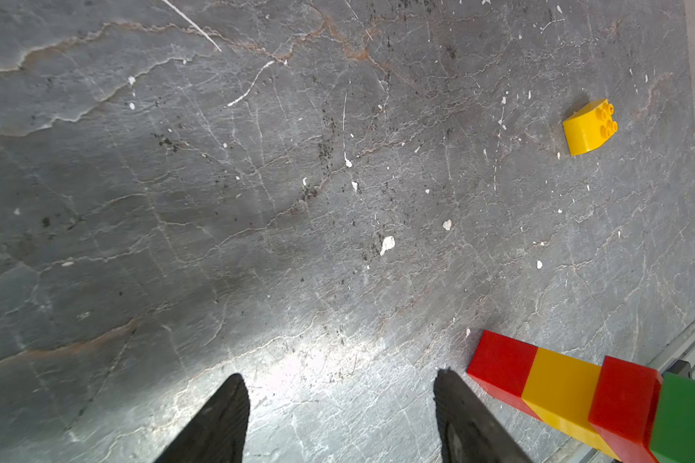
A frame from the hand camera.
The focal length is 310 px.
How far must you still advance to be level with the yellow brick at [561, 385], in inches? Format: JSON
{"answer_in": 1.9}

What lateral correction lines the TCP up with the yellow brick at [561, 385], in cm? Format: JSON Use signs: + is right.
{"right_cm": 11.8}

